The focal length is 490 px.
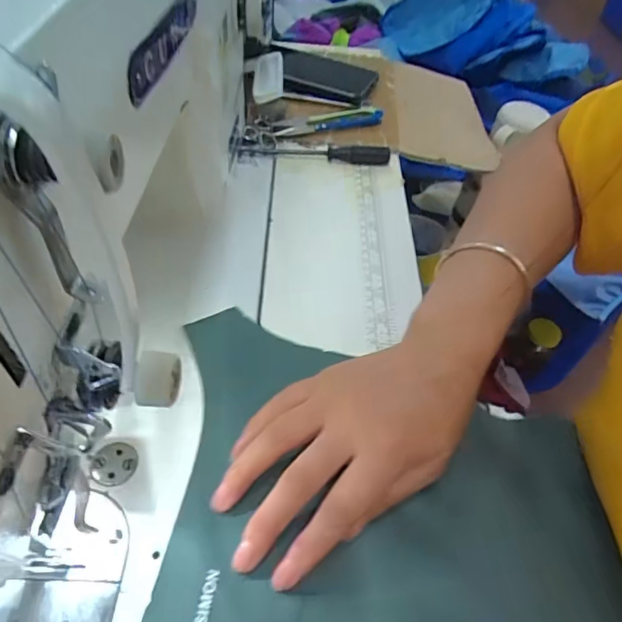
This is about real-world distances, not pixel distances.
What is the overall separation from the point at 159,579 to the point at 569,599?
0.222 m

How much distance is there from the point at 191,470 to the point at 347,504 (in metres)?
0.093

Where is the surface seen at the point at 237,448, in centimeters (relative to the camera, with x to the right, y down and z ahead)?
(-4.2, 7.8, 27.9)

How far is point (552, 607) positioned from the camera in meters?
0.272

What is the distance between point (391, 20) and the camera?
985mm

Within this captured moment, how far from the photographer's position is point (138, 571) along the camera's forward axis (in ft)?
0.800

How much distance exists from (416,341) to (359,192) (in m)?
0.205

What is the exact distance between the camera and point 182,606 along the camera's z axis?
238mm

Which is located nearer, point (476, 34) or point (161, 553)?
point (161, 553)

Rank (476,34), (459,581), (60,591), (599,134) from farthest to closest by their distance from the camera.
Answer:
(476,34) > (599,134) > (459,581) > (60,591)

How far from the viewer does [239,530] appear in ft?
0.856

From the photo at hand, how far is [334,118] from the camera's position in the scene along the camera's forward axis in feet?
1.691

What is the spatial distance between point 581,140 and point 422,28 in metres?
0.790

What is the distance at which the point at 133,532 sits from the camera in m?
0.256

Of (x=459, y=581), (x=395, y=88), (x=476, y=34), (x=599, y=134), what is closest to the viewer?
(x=459, y=581)

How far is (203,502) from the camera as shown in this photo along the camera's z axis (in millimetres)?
268

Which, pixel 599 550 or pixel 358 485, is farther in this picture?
pixel 599 550

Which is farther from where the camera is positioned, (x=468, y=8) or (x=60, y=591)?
(x=468, y=8)

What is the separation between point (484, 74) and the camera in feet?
2.858

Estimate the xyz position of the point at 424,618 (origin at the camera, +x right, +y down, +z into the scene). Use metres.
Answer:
(0.057, 0.153, 0.245)

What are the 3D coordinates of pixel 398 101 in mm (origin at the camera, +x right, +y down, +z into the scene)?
(102, -243, 572)

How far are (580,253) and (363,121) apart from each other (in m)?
0.270

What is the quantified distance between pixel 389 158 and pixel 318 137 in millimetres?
76
